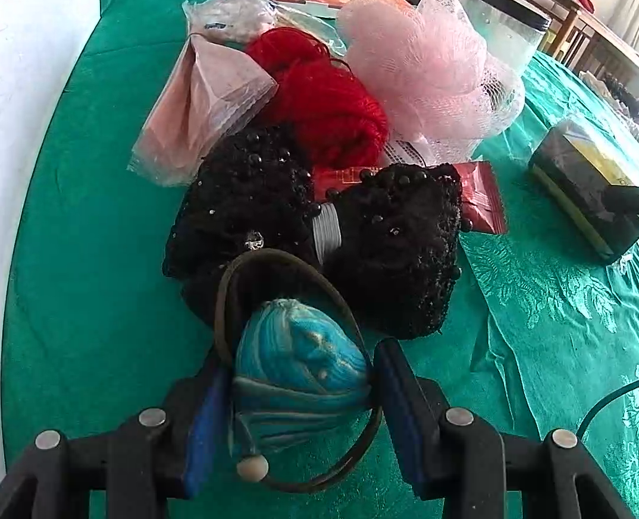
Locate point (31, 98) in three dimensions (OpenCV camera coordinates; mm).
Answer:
(-153, -86, 136)

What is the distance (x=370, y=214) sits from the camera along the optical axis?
0.12 metres

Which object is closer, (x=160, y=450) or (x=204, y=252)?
(x=160, y=450)

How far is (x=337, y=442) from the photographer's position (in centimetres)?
11.8

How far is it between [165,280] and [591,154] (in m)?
0.28

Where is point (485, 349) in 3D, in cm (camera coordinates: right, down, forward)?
(7.7, 4.2, 15.5)

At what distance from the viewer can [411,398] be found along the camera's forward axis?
0.08 metres

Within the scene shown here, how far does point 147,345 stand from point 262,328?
54 mm

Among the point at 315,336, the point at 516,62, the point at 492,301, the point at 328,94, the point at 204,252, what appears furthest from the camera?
the point at 516,62

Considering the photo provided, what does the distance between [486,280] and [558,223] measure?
0.11 meters

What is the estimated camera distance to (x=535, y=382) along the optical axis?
15.1 cm

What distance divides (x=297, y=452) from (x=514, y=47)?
0.32 m

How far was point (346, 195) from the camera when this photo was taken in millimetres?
125

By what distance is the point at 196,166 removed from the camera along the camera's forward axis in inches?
6.00

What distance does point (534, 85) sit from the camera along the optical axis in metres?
0.42

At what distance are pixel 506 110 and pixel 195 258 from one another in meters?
0.17

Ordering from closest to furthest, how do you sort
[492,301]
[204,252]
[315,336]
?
1. [315,336]
2. [204,252]
3. [492,301]

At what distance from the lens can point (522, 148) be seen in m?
0.28

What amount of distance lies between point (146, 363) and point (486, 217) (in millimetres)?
157

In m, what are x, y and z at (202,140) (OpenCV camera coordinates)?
(-0.050, -0.051, 0.145)

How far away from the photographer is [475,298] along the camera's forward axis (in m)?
0.17

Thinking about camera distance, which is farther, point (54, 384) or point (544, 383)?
point (544, 383)

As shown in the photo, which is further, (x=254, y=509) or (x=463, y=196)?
(x=463, y=196)
